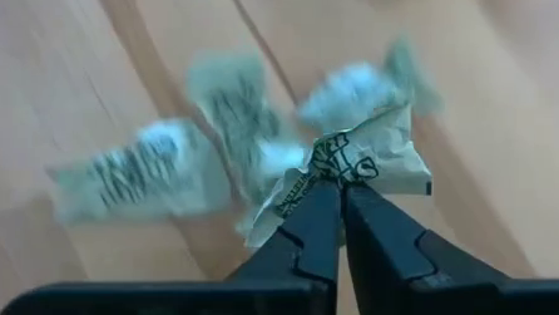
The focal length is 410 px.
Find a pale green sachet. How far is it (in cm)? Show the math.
Pixel: (156, 178)
Opposite edges: (58, 191), (219, 159)
Size in pixels = sqrt((219 - 58)^2 + (191 - 159)^2) = 164 px
Actual size ≈ 5.3 cm
Distance = focal length * actual size / size in pixels = 410 * 5.3 / 164 = 13.2 cm
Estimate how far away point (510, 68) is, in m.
0.163
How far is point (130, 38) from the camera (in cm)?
14.9
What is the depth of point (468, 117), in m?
0.156
